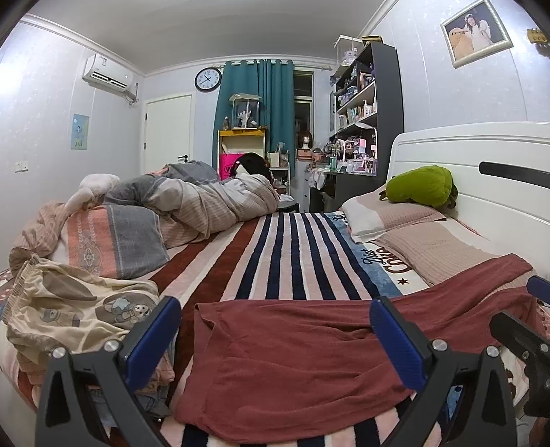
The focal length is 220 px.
1. Judging by depth only, is the spot at (247,406) nearer to the viewer than the spot at (405,247)? True or false?
True
2. Judging by depth only, is the spot at (230,114) nearer to the viewer than the spot at (231,276)? True or false?
False
3. Judging by depth only, is the spot at (230,80) nearer to the viewer than the spot at (91,267)? True or false?
False
4. For this image, determine the depth of the spot at (238,112).
Its depth is about 2728 millimetres.
